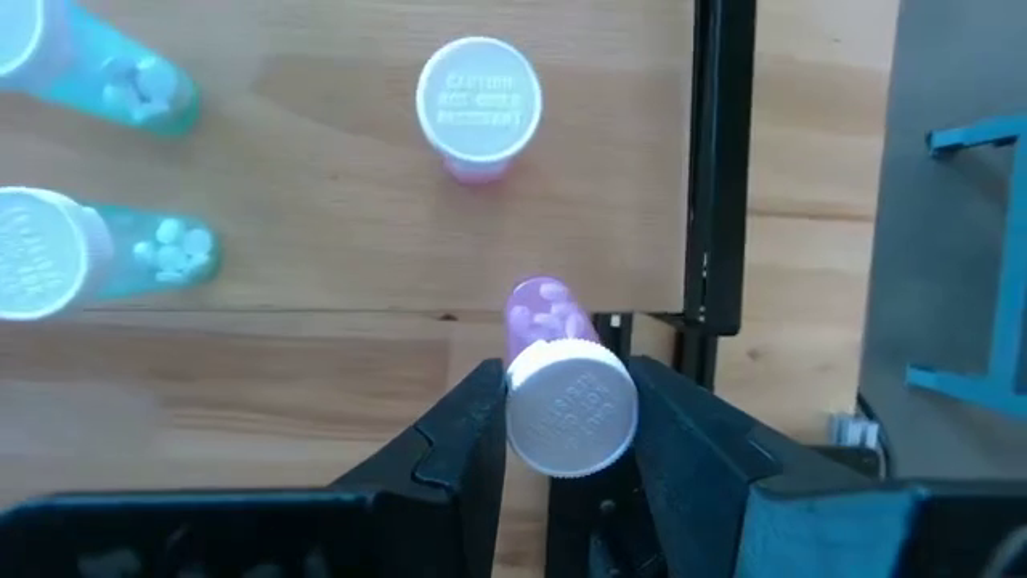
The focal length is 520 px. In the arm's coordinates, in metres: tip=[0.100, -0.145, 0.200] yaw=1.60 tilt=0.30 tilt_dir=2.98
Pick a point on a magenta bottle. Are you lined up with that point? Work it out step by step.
Magenta bottle: pixel (560, 381)
Where the gripper would land: (574, 378)
Gap right in the picture ≈ -0.004 m
Gap up in the picture ≈ 0.003 m
Picture right, in the arm's axes = (cos(yaw), sin(yaw)) = (cos(1.60), sin(1.60)) = (-0.029, 1.000)
Picture up, in the arm's axes = (-sin(yaw), cos(yaw)) = (-1.000, -0.029)
Move = gap right * picture right + gap up * picture up = -0.004 * (-0.029, 1.000) + 0.003 * (-1.000, -0.029) = (-0.003, -0.004) m
New position = tip + move = (0.100, -0.145) + (-0.003, -0.004) = (0.097, -0.149) m
Distance to move = sqrt((-0.003)^2 + (-0.004)^2) = 0.005 m
Lined up (within 0.02 m)? 0.005 < 0.02, so yes
